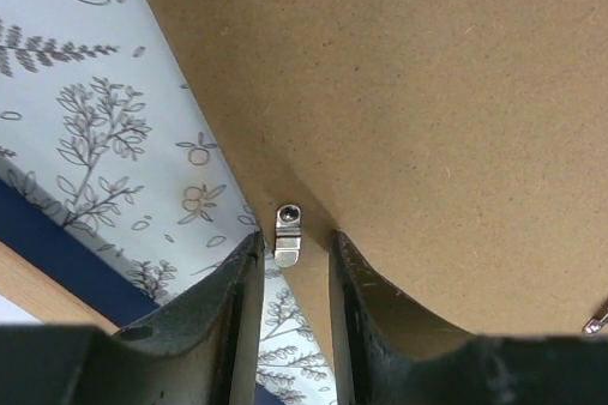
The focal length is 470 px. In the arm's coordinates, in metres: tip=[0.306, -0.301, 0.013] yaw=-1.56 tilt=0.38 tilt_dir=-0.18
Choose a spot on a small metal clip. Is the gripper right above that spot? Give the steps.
Small metal clip: at (289, 215)
Going straight down, the gripper lands at: (294, 241)
Error right in the image ~ -0.001 m
Error up in the image ~ 0.009 m
Image right, in the arm's axes = (cos(yaw), sin(yaw)) = (cos(-1.56), sin(-1.56)) = (0.011, -1.000)
Image up, in the arm's axes = (-sin(yaw), cos(yaw)) = (1.000, 0.011)
Move = error right * image right + error up * image up = -0.001 * (0.011, -1.000) + 0.009 * (1.000, 0.011) = (0.009, 0.001) m
New position = tip + move = (0.306, -0.301) + (0.009, 0.001) = (0.315, -0.300) m
Distance to move = sqrt(0.009**2 + 0.001**2) = 0.009 m
Lined up (within 0.02 m)? 0.009 < 0.02, so yes
